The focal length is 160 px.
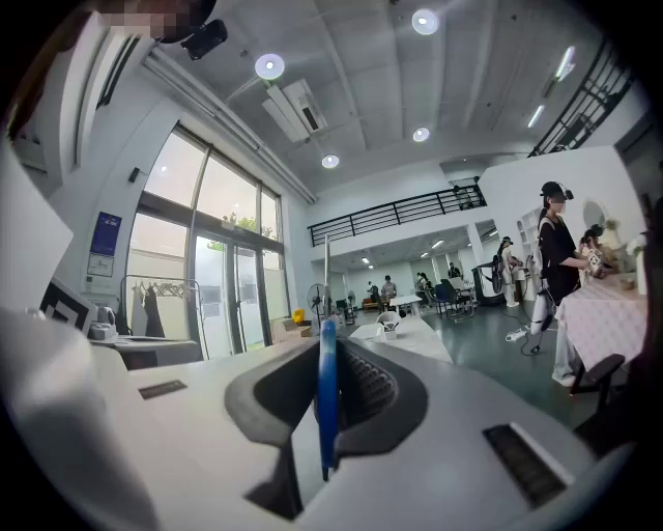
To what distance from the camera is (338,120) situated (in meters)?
3.608

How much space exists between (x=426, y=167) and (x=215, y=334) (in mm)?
6938

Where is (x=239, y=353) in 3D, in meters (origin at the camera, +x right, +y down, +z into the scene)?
(-1.601, 1.609, 2.252)

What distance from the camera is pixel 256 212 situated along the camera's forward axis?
3555mm

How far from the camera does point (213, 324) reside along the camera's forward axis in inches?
79.42

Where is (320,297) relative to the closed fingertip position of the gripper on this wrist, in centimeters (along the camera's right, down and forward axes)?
(-26.0, 82.1, 357.8)

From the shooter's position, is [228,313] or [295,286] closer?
[228,313]

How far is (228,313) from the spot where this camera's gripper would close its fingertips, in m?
2.939

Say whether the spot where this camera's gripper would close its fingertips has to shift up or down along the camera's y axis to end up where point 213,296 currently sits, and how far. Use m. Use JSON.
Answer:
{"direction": "down", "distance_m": 0.519}

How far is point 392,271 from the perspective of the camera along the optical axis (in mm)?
6784

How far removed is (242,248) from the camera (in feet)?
9.673

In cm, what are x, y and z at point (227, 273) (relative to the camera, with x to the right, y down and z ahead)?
(-186.4, 22.2, 247.8)

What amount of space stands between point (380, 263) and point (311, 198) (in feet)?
13.316

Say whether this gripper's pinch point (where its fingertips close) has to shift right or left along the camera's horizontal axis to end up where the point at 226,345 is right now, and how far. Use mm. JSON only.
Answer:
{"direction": "left", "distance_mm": 1736}

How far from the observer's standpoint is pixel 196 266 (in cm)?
195.8

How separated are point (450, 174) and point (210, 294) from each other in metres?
8.045

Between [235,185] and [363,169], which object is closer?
[235,185]

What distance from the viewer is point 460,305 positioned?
3393mm

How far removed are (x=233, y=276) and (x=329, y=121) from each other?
4.749 m

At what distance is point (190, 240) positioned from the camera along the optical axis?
6.181ft

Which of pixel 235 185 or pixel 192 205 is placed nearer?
pixel 192 205

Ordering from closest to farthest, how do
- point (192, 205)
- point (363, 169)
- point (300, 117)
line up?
point (192, 205), point (300, 117), point (363, 169)

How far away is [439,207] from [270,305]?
5355 millimetres

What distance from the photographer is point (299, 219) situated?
16.415 feet

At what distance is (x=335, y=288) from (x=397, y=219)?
12.669 feet

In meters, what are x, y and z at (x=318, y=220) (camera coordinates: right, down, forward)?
(-0.465, -1.432, 5.389)

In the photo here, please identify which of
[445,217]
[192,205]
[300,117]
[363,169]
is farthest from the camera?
[363,169]
